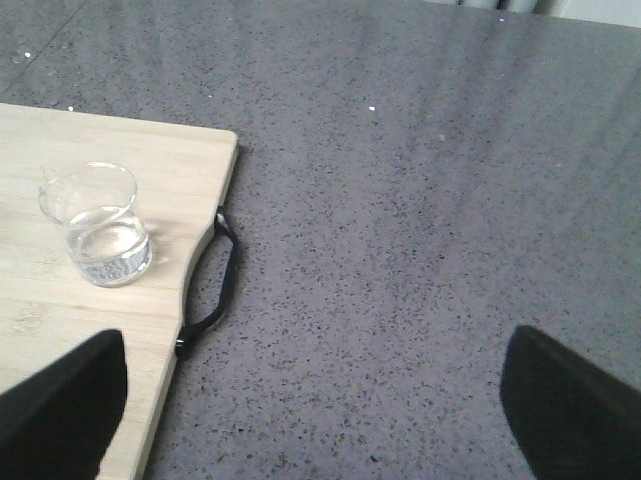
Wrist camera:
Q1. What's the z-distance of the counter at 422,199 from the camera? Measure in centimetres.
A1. 39.5 centimetres.

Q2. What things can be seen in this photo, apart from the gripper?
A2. glass cup, wooden board, black handle, speckled countertop

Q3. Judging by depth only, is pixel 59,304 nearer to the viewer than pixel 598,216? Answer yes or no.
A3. Yes.

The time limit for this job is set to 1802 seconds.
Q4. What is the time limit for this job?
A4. 1802 seconds

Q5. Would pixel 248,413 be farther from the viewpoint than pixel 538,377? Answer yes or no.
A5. Yes.

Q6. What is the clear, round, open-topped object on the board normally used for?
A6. holding liquid

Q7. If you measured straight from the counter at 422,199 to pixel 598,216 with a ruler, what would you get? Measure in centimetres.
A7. 14.4 centimetres.

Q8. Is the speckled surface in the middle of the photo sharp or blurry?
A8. sharp

